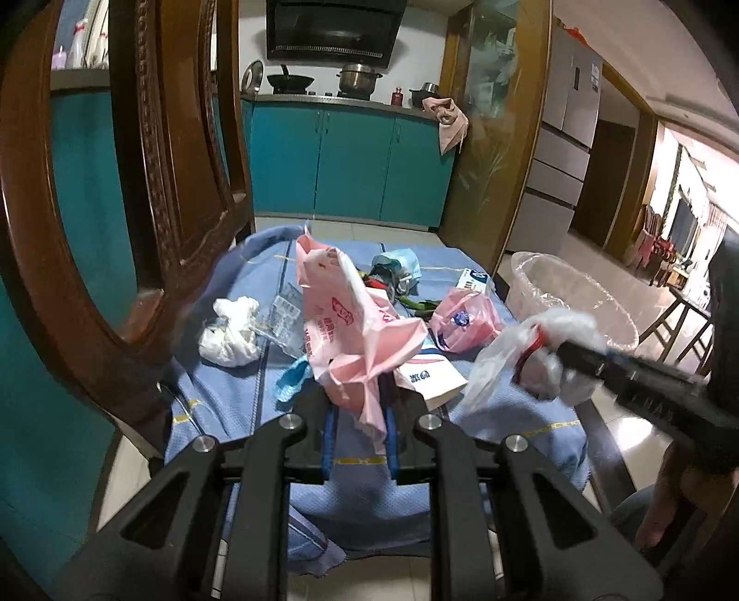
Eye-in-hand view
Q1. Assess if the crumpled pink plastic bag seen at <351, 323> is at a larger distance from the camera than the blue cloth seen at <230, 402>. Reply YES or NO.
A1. NO.

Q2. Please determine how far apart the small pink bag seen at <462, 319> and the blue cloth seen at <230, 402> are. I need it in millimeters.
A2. 227 mm.

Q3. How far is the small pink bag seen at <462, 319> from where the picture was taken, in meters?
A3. 0.269 m.

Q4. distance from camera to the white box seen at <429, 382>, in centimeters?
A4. 21.9 cm.

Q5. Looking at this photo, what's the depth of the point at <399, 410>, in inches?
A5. 3.2 in.

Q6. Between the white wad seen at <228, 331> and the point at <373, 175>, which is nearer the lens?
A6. The white wad seen at <228, 331>.

